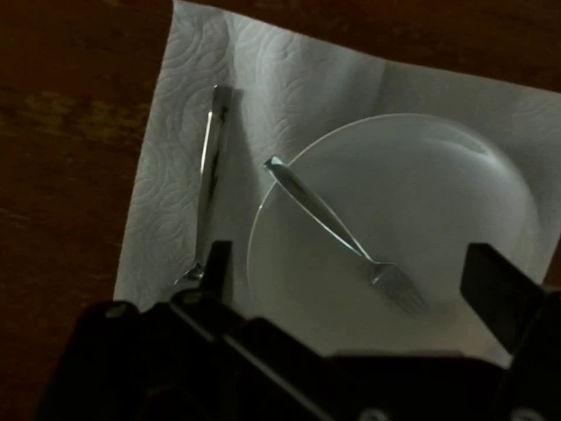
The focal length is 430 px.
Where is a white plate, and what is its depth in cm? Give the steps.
Position in the image: (424, 190)
Endpoints: (253, 227), (537, 243)
Size in the image = sqrt((537 - 253)^2 + (243 - 227)^2) = 284 px
Physical size: about 21.3 cm
Distance from the camera = focal length * physical size / size in the image = 430 * 21.3 / 284 = 32.2 cm
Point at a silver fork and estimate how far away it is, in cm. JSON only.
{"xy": [391, 281], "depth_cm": 34.2}
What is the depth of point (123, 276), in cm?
35.0
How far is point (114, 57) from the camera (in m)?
0.311
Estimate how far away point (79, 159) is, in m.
0.328
